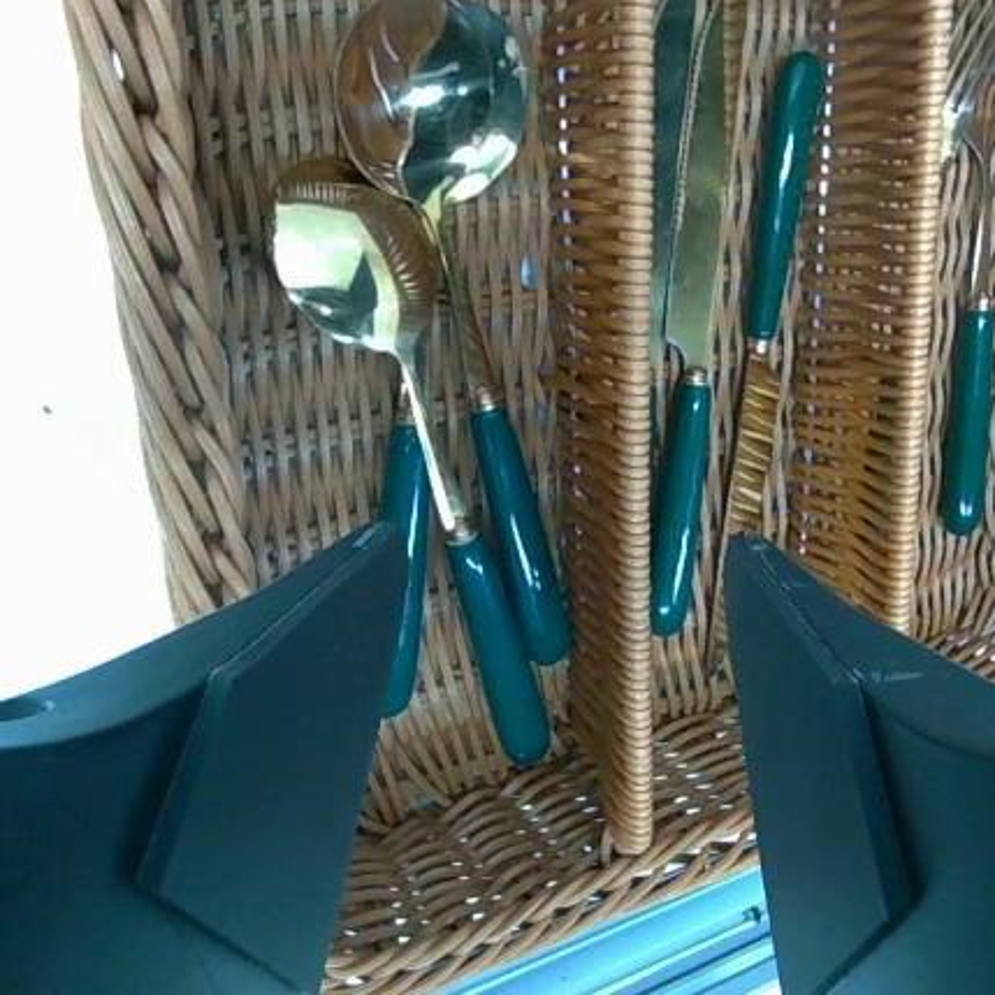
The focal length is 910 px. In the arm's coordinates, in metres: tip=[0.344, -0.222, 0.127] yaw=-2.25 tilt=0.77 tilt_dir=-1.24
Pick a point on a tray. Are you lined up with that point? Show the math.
Tray: at (154, 163)
Going straight down, the gripper lands at: (397, 426)
Offset right in the picture ≈ -0.052 m
Offset up in the picture ≈ 0.062 m
Picture right, in the arm's axes = (cos(yaw), sin(yaw)) = (cos(-2.25), sin(-2.25)) = (-0.628, -0.778)
Picture up, in the arm's axes = (-sin(yaw), cos(yaw)) = (0.778, -0.628)
Move = offset right × picture right + offset up × picture up = -0.052 × (-0.628, -0.778) + 0.062 × (0.778, -0.628) = (0.081, 0.002) m
New position = tip + move = (0.344, -0.222) + (0.081, 0.002) = (0.425, -0.220) m
Distance to move = √(0.081² + 0.002²) = 0.081 m
Lined up (within 0.02 m)? 0.081 ≥ 0.02, so no
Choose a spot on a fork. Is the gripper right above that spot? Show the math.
Fork: at (970, 379)
Going straight down, the gripper lands at: (397, 426)
Offset right in the picture ≈ 0.200 m
Offset up in the picture ≈ -0.001 m
Picture right, in the arm's axes = (cos(yaw), sin(yaw)) = (cos(-2.25), sin(-2.25)) = (-0.628, -0.778)
Picture up, in the arm's axes = (-sin(yaw), cos(yaw)) = (0.778, -0.628)
Move = offset right × picture right + offset up × picture up = 0.200 × (-0.628, -0.778) + (-0.001) × (0.778, -0.628) = (-0.126, -0.155) m
New position = tip + move = (0.344, -0.222) + (-0.126, -0.155) = (0.218, -0.377) m
Distance to move = √((-0.126)² + (-0.155)²) = 0.200 m
Lined up (within 0.02 m)? 0.200 ≥ 0.02, so no
